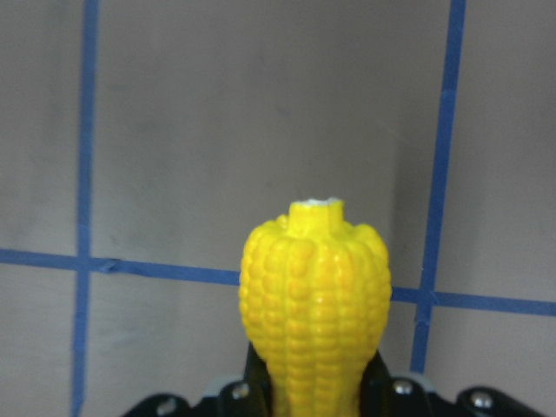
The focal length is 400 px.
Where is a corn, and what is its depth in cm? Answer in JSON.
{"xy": [315, 290], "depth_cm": 11.2}
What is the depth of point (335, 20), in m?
0.260
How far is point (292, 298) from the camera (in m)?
0.113
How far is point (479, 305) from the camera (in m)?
0.273
